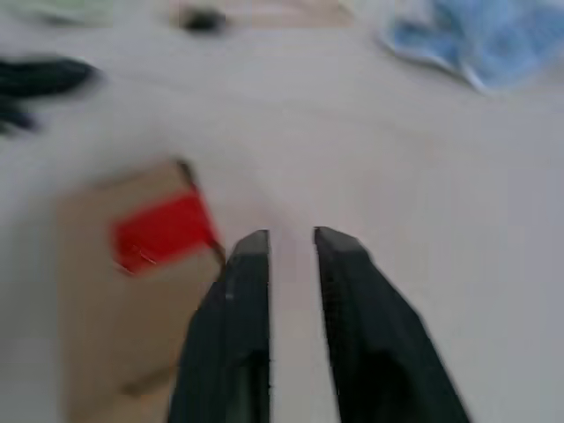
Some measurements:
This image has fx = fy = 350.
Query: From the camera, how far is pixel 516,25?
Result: Approx. 37.6 centimeters.
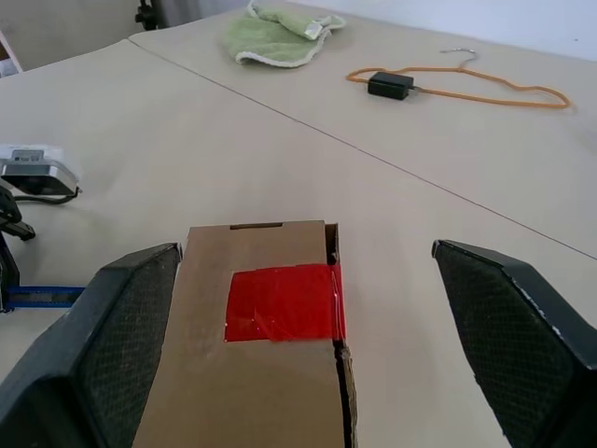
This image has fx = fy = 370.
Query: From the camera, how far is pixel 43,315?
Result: Approx. 26.6 centimeters.
